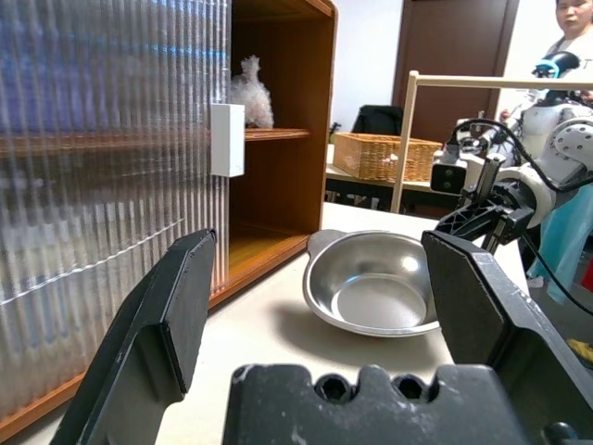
Point (x=183, y=361) and point (x=446, y=247) differ in depth, and the closer of them is point (x=183, y=361).
The real-world distance between point (x=559, y=375) and point (x=407, y=363) is approximately 9.2in.
distance from point (x=521, y=200) to point (x=183, y=361) is roughly 16.3in
Comparing point (x=407, y=363) with point (x=559, y=375), the object at greater depth is point (x=407, y=363).
In terms of distance to the camera, between point (x=187, y=79) and point (x=75, y=47) the larger belongs to point (x=187, y=79).
Relative to the camera, point (x=521, y=200) sits at a depth of 15.3in.
Point (x=187, y=79) lies at a distance from point (x=446, y=247) of about 9.6in.
